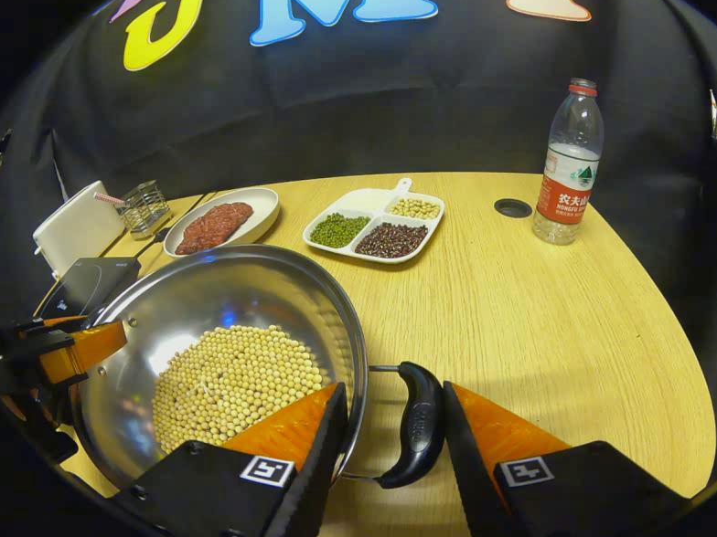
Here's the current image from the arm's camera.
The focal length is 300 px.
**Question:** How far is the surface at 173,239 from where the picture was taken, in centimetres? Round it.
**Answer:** 43 cm.

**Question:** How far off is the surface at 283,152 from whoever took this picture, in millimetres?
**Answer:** 558 mm.

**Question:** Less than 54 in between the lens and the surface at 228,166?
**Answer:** Yes.

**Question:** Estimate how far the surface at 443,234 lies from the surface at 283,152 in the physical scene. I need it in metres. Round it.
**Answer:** 0.41 m.

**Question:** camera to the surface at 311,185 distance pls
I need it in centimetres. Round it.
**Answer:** 56 cm.

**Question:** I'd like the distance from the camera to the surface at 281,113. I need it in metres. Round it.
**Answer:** 0.50 m.

